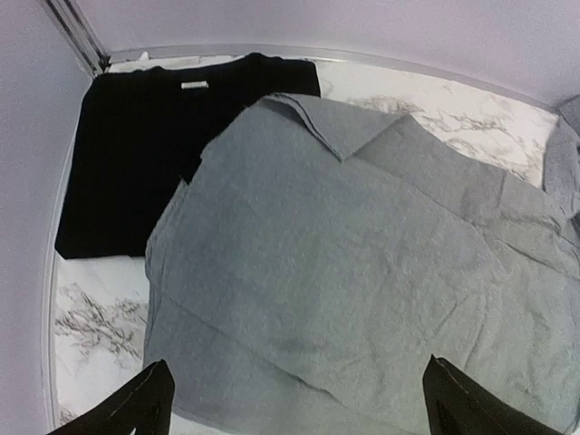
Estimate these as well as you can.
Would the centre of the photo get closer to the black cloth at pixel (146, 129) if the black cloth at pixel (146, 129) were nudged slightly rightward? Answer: yes
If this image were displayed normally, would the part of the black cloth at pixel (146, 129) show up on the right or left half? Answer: left
